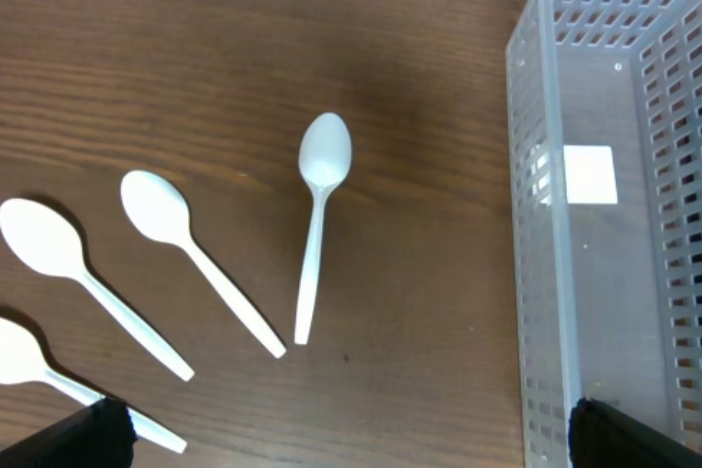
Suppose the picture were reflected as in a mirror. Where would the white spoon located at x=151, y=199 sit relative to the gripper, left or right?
right

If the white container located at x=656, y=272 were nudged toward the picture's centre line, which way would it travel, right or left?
left

